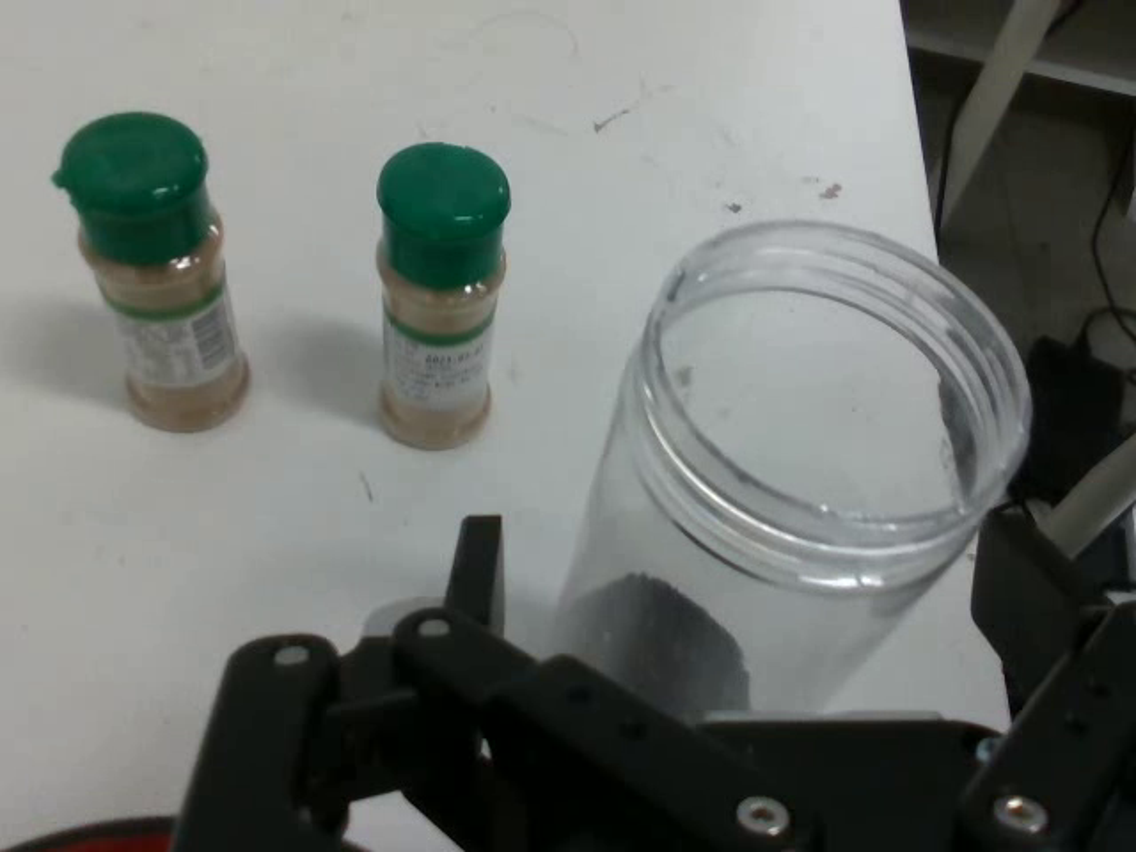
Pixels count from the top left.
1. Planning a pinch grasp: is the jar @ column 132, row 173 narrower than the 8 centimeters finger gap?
yes
